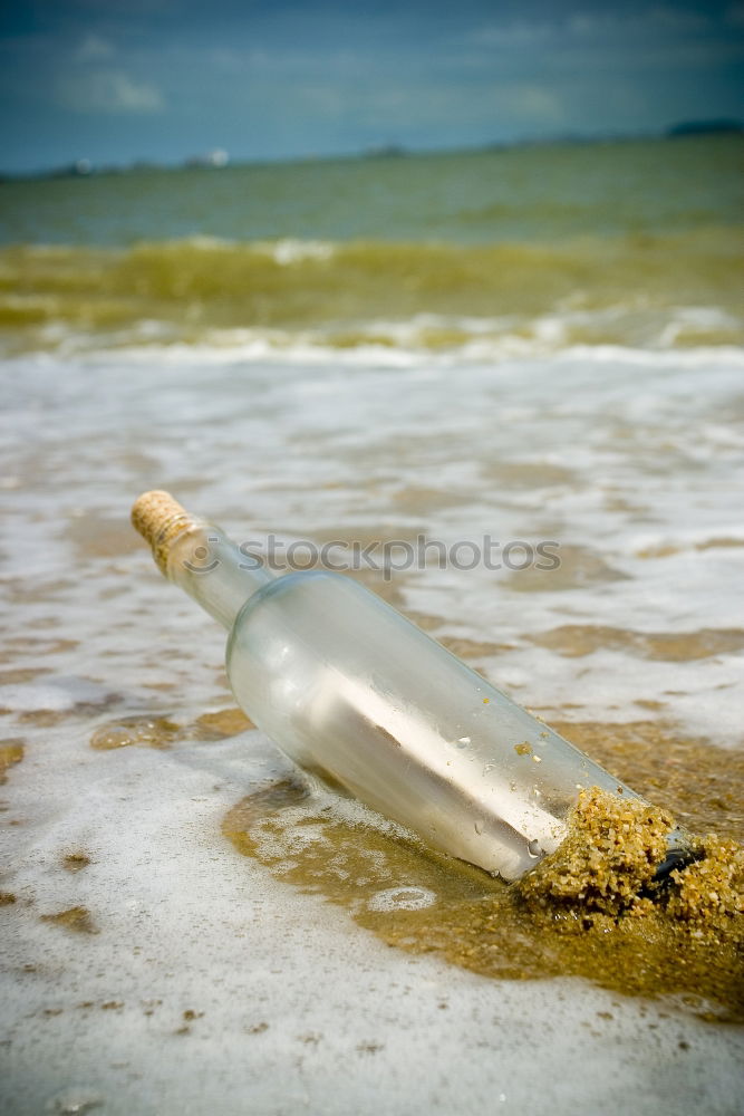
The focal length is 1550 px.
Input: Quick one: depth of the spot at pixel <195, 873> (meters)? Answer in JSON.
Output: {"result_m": 0.591}
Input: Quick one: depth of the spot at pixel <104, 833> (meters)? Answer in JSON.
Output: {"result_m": 0.623}
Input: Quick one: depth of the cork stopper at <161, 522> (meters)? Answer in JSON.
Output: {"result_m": 0.649}
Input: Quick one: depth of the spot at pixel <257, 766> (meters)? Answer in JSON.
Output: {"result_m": 0.678}
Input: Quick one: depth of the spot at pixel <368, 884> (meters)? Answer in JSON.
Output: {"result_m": 0.577}
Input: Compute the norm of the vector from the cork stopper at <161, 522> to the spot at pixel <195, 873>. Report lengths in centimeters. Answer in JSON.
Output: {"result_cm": 14.8}
